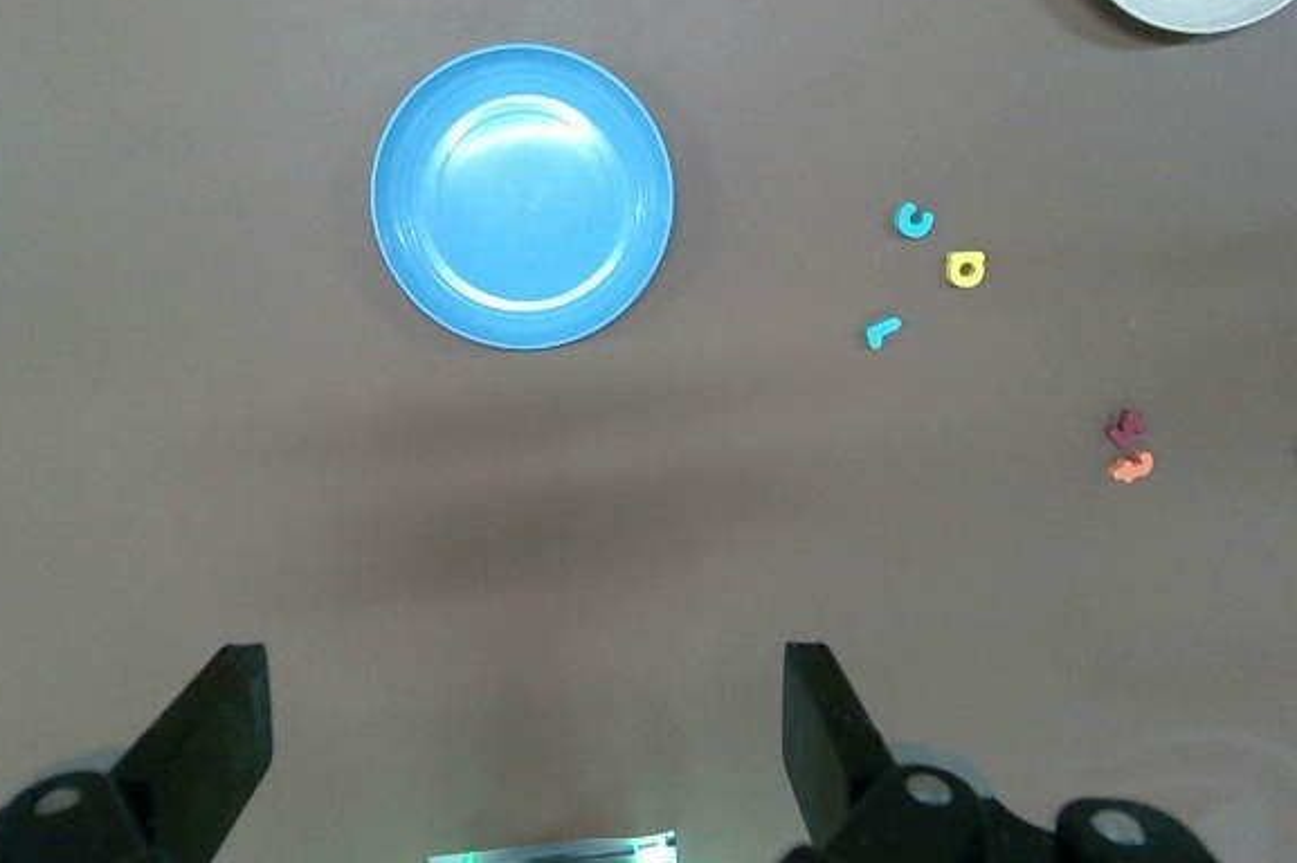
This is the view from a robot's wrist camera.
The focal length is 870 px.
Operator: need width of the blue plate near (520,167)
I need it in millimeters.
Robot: Somewhere near 198 millimeters.
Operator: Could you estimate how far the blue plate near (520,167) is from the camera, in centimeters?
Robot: Estimated at 58.4 centimeters.
